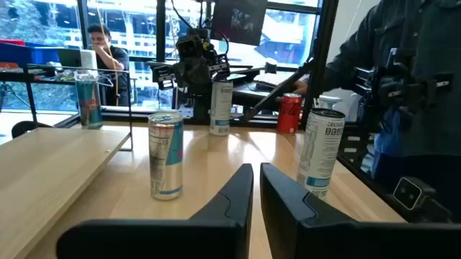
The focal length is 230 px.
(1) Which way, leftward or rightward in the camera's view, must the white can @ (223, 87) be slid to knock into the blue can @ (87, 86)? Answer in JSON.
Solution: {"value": "leftward"}
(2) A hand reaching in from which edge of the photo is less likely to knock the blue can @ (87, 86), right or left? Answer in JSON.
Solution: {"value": "right"}
